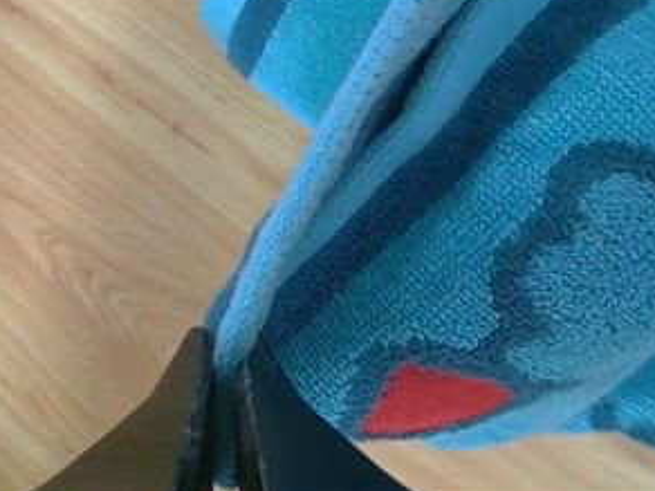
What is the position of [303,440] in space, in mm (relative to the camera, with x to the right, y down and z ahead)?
(-3, 21, 95)

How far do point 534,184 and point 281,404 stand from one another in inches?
2.66

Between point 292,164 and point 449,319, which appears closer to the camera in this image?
point 449,319

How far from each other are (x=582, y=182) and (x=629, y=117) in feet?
0.043

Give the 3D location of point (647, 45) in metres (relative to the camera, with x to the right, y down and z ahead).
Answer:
(0.053, -0.033, 0.149)

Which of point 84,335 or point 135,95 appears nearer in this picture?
point 135,95

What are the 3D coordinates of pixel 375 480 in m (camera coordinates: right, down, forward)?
(0.005, 0.023, 0.085)

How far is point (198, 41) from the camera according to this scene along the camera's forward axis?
0.303 metres

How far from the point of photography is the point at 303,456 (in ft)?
0.297

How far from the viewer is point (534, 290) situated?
151 millimetres

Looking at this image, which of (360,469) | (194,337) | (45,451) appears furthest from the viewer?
(45,451)

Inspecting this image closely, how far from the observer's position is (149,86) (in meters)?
0.319

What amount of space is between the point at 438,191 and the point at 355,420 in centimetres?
4.1

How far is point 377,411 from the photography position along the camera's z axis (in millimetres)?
148

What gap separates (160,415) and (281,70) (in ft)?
0.629

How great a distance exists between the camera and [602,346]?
154mm

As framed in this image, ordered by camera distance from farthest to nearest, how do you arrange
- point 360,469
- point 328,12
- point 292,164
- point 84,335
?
point 84,335, point 292,164, point 328,12, point 360,469

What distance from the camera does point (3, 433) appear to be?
0.415 m

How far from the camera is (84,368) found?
376 mm

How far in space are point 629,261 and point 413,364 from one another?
0.133 feet

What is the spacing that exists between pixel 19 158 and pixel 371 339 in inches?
10.25

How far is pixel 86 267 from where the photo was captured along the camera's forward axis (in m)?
0.359

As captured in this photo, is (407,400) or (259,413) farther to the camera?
(407,400)
